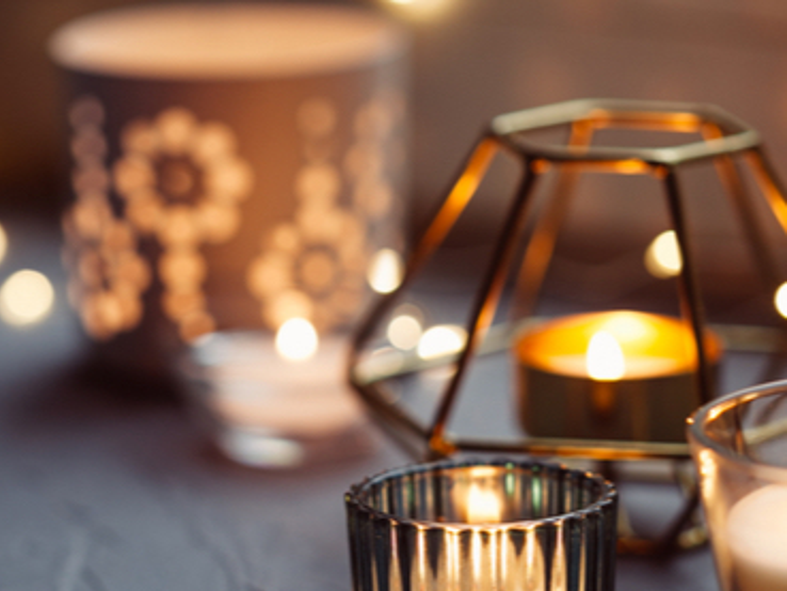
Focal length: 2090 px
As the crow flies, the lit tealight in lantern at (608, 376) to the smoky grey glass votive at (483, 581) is eight centimetres.
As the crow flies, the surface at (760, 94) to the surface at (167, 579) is twenty-six centimetres.
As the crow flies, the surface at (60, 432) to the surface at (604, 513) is twenty centimetres.
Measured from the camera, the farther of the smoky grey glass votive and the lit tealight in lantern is the lit tealight in lantern.
